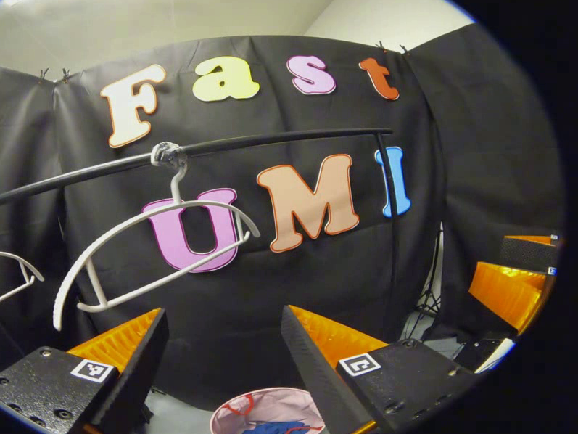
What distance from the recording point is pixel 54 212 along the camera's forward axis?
0.43 meters

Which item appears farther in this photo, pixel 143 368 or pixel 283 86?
pixel 283 86

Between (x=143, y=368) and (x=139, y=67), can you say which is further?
(x=139, y=67)

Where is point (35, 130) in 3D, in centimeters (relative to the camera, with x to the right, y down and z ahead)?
(-76.8, -32.4, 34.4)

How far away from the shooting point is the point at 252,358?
695 millimetres

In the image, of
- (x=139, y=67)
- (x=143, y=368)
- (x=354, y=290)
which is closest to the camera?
(x=143, y=368)

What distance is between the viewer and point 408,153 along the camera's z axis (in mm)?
715

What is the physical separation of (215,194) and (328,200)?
32.5 centimetres

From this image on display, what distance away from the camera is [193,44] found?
50.0cm

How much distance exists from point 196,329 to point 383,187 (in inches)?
31.45

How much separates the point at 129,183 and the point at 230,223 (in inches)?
12.56

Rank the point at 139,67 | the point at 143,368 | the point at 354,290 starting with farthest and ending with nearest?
the point at 354,290, the point at 139,67, the point at 143,368

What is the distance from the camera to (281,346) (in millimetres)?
728

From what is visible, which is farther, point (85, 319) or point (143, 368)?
point (85, 319)

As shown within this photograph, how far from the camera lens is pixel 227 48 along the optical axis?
1.762 ft

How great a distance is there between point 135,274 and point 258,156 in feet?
1.74

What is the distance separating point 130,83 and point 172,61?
153 mm

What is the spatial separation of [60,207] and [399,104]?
1246 mm

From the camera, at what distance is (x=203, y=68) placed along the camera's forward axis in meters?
0.52

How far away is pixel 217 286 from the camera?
63.3cm

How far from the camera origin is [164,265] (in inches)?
23.00

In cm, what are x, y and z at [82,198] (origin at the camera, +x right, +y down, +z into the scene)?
(-58.8, -5.9, 47.1)

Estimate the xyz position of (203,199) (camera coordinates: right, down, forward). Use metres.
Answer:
(-0.225, -0.054, 0.580)
